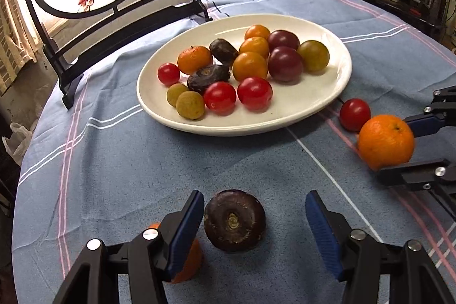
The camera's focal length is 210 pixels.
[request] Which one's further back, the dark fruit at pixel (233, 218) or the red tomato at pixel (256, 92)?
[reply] red tomato
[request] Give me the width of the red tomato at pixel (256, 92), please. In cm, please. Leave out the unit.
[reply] 3.2
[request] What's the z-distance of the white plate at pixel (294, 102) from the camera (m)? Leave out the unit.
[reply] 0.194
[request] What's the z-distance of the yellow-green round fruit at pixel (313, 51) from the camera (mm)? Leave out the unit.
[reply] 197
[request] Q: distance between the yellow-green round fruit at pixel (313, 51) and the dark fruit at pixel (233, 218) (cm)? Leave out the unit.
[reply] 18.1
